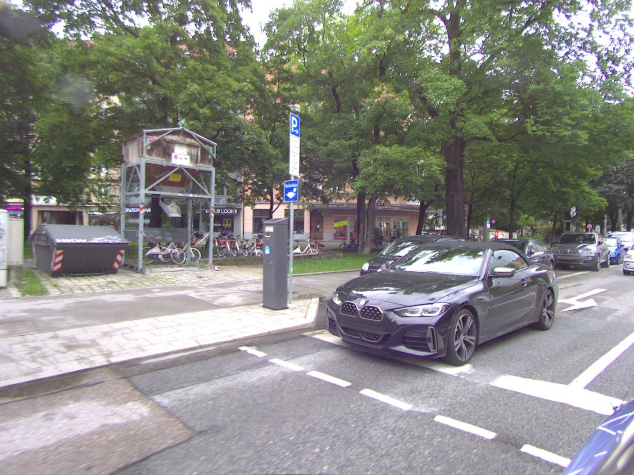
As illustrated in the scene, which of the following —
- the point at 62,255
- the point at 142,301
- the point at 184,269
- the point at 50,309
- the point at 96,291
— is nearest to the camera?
the point at 50,309

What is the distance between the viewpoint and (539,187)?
2966 cm

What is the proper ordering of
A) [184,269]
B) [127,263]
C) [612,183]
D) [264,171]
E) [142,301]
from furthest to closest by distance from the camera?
[612,183]
[264,171]
[127,263]
[184,269]
[142,301]

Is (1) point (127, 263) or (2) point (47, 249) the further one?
(1) point (127, 263)

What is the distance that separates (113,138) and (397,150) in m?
11.0

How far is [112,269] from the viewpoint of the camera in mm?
10923

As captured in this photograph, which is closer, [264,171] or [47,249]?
[47,249]

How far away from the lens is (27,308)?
255 inches

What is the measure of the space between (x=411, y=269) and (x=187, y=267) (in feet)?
30.2

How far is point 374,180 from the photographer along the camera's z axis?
16.7m

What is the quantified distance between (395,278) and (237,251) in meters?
13.1

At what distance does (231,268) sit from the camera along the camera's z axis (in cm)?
1372

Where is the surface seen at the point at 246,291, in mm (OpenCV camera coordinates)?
(-1692, 1241, 9291)

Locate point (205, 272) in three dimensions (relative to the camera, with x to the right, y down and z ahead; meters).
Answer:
(-3.42, 1.04, 11.90)

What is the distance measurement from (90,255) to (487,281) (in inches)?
377

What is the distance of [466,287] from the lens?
4.89 m

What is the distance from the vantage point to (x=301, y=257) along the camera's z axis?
17.6 meters

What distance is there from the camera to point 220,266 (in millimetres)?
12962

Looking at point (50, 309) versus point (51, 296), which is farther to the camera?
point (51, 296)

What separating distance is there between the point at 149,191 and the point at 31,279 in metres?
3.86

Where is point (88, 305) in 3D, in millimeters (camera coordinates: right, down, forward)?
(-4103, 1181, 6865)

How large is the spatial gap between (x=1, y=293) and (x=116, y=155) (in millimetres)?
7770

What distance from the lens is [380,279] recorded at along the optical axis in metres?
5.26
